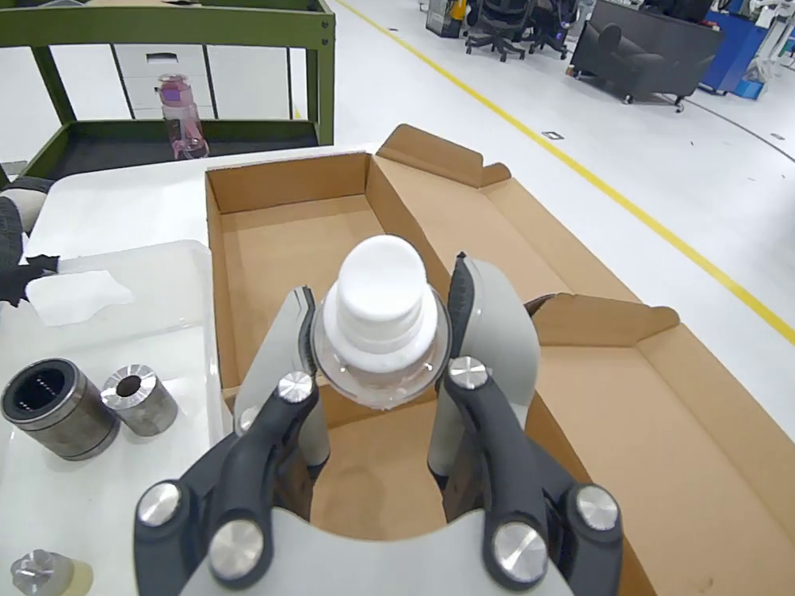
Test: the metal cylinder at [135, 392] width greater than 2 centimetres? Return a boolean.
True
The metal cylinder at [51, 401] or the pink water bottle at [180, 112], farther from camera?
pink water bottle
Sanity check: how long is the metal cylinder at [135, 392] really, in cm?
6.1
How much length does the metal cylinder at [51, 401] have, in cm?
8.3
